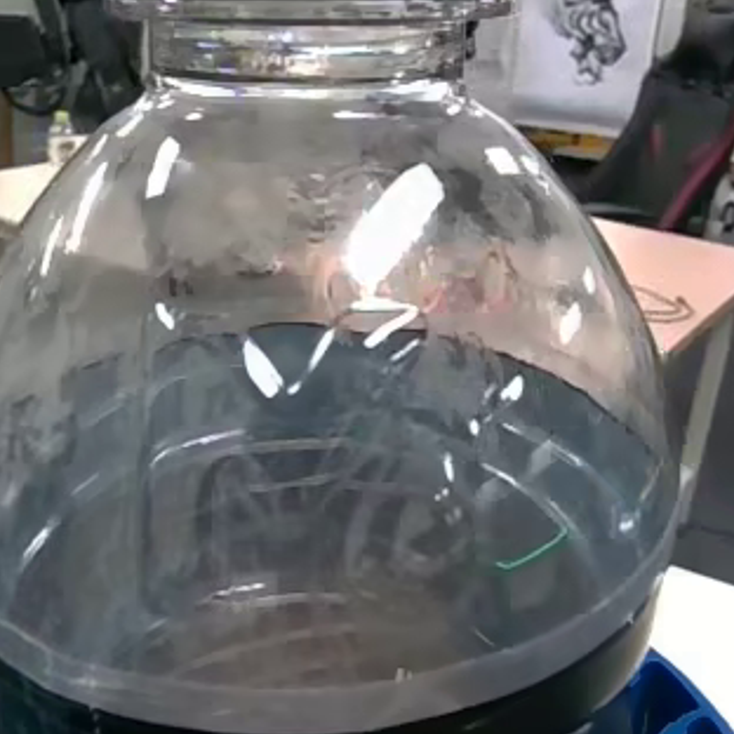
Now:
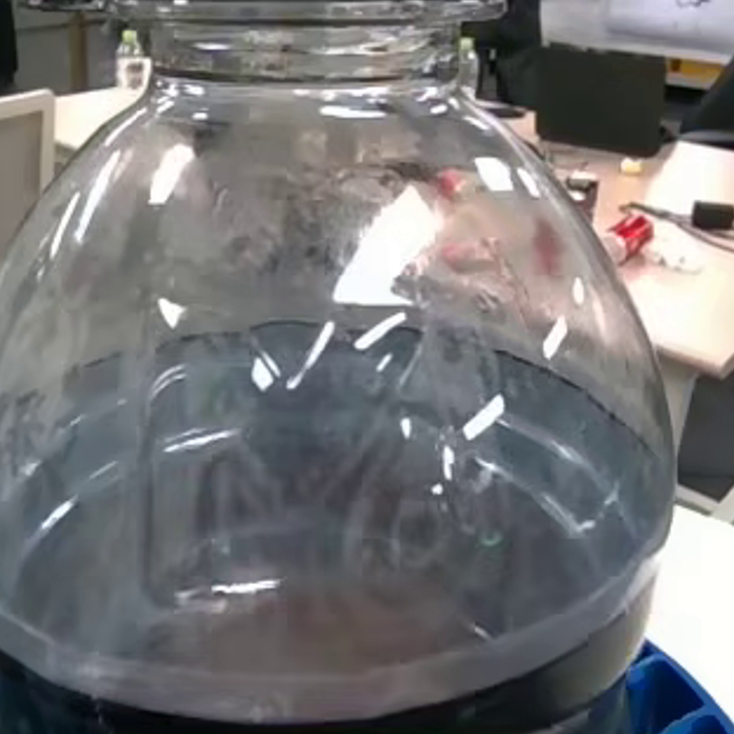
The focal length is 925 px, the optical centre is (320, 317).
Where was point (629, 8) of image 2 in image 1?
[530, 86]
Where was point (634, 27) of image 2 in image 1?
[535, 103]
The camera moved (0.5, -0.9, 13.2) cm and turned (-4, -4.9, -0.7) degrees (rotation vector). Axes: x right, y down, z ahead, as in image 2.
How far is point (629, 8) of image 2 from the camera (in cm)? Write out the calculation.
Match in image 1: (530, 86)
Lens distortion: small
Without the rotation = (530, 86) rotated by (4, 4.9, 0.7) degrees = (624, 13)
Disparity in x = 624 - 629 = -5 px, too small to triangulate
Depth by eye ~ 562.1 cm
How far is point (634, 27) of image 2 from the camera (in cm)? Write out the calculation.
Match in image 1: (535, 103)
Lens distortion: small
Without the rotation = (535, 103) rotated by (4, 4.9, 0.7) degrees = (628, 31)
Disparity in x = 628 - 634 = -6 px, too small to triangulate
Depth by eye ~ 564.8 cm
